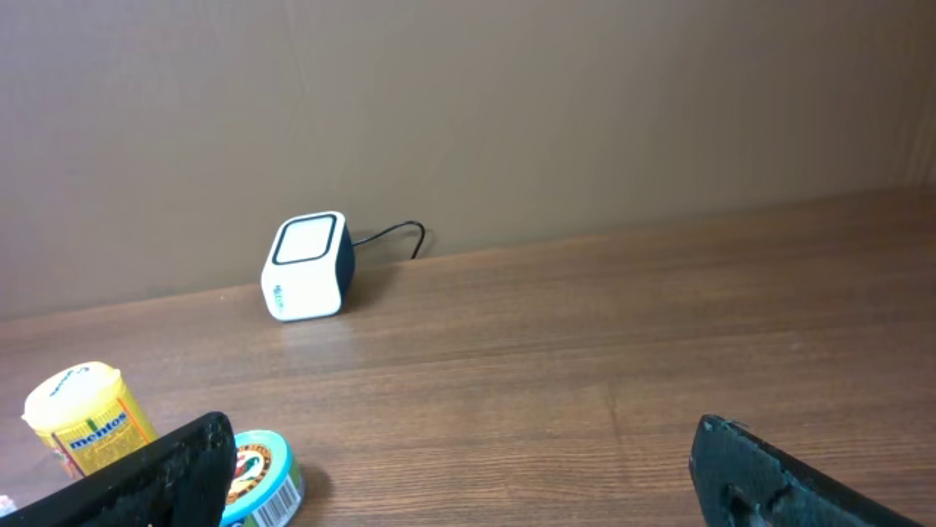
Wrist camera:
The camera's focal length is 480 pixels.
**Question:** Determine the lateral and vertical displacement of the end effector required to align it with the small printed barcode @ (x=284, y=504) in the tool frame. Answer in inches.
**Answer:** Left: 4.5 inches, down: 7.5 inches

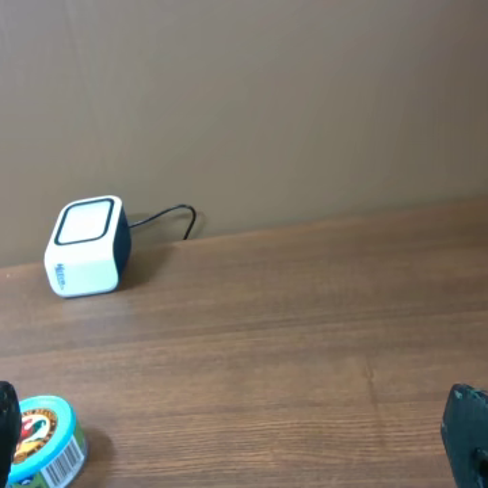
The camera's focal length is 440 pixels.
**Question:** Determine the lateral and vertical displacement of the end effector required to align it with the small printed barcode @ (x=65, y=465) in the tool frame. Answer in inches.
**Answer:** Left: 4.5 inches, down: 7.5 inches

